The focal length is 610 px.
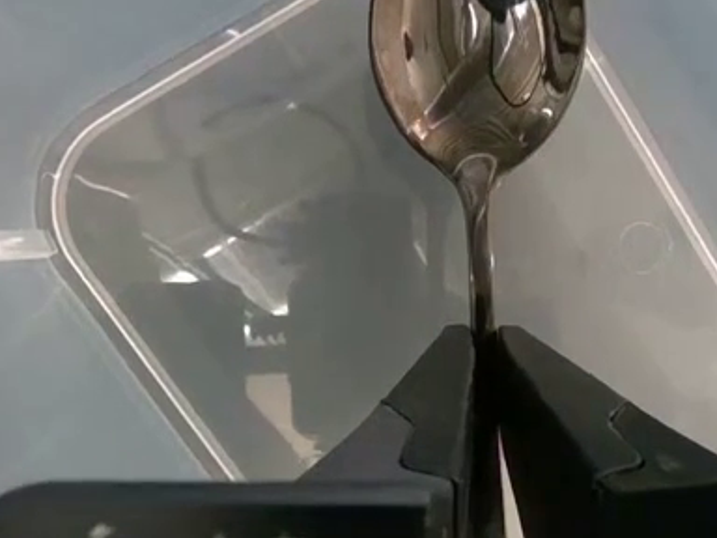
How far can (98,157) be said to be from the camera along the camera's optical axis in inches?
5.23

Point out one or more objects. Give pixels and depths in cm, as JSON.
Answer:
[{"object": "silver spoon", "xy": [478, 34], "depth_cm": 9.5}]

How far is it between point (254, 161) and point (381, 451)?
0.085 metres

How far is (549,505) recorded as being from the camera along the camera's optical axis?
0.074 meters

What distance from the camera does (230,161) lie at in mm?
134

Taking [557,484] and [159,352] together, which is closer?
[557,484]

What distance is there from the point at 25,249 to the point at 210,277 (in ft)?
0.122

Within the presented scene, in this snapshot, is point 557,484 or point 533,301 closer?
point 557,484

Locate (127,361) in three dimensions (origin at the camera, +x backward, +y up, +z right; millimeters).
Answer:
(-135, -19, -48)

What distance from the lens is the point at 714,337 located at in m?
0.137

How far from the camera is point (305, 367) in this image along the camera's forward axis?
136 millimetres

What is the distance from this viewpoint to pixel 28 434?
136 mm

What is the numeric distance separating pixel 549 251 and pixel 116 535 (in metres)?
0.117

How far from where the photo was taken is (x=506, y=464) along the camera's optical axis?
95mm

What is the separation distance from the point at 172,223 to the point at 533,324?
82 mm

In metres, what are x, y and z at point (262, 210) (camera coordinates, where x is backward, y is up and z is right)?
(-0.134, 0.013, -0.020)

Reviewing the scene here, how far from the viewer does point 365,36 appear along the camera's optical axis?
13.4cm
